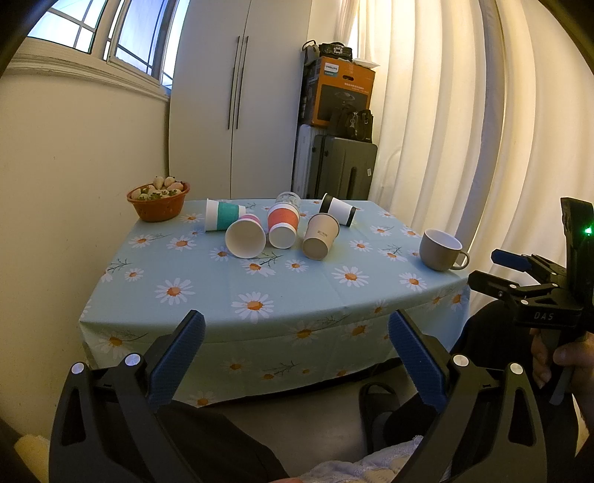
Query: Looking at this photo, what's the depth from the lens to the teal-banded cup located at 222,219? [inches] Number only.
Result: 18.8
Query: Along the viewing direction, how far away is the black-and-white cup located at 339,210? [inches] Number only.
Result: 22.9
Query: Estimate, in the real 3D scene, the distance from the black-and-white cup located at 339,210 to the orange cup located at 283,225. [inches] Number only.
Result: 7.9
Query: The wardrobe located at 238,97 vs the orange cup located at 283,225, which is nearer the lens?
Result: orange cup
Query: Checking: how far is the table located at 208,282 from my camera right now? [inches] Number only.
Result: 13.7
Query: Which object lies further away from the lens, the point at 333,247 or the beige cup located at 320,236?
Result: point at 333,247
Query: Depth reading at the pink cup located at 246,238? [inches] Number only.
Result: 16.2
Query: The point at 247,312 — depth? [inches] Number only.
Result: 12.0
